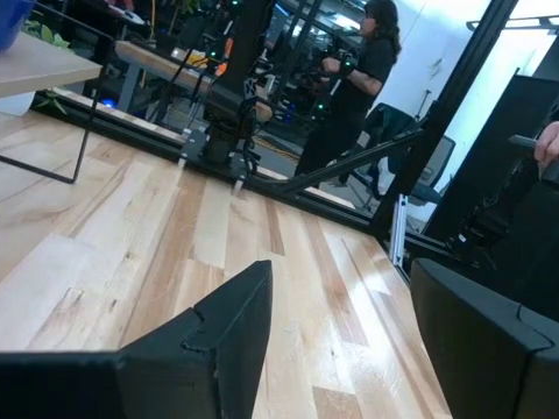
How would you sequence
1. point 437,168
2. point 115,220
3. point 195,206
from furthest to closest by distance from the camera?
1. point 437,168
2. point 195,206
3. point 115,220

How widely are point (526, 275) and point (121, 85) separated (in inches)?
109.31

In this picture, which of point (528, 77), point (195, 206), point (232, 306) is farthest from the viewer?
point (528, 77)

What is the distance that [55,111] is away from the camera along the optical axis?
67.3 centimetres

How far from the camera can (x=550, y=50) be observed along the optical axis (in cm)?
342.3

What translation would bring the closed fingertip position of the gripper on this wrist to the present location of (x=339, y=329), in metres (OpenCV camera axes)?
(0.052, 0.122, 0.330)

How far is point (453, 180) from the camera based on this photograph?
3100 mm

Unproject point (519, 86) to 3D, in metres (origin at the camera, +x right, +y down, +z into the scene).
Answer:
(1.803, -0.923, 2.674)

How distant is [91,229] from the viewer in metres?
0.42

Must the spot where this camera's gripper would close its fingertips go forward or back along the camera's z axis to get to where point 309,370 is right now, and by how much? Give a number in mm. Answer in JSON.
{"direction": "forward", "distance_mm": 250}

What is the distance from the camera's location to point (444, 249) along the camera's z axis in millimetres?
876

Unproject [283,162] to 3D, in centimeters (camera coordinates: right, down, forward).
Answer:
(4.6, -44.2, 356.4)

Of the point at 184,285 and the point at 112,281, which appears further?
the point at 184,285

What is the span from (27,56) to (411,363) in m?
0.50

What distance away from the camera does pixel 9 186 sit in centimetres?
43.8

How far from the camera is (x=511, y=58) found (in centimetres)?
341.4

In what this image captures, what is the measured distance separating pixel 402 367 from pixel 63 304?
1.140 feet

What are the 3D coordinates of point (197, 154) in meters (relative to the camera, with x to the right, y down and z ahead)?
(-0.151, -0.103, 0.720)

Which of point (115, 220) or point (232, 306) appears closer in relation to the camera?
point (232, 306)

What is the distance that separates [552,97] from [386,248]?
241.8cm

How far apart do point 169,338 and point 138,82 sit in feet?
7.94

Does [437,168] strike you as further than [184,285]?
Yes

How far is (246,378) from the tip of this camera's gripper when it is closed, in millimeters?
42

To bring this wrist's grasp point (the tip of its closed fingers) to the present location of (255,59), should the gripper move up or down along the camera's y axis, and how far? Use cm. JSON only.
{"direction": "up", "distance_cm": 25.9}

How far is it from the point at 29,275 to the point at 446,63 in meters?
4.28

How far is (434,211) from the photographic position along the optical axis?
3228 millimetres

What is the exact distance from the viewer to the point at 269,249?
0.56m
